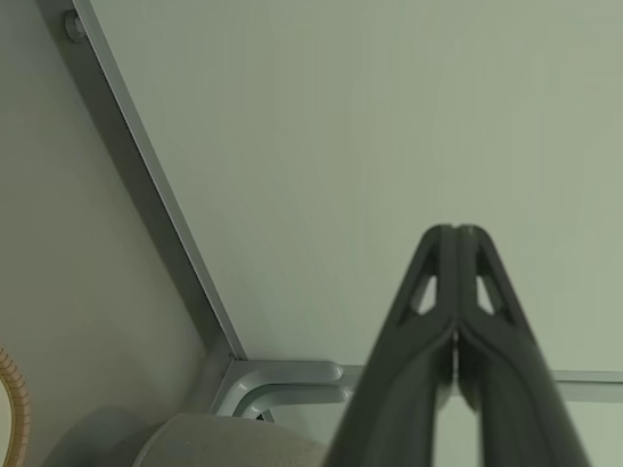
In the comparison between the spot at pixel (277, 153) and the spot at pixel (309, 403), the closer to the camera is the spot at pixel (277, 153).
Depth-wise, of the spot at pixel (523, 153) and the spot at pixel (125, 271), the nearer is the spot at pixel (523, 153).
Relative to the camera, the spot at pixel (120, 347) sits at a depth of 796 mm.
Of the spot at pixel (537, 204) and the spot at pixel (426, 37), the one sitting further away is the spot at pixel (537, 204).
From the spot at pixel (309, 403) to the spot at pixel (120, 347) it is 311 mm.
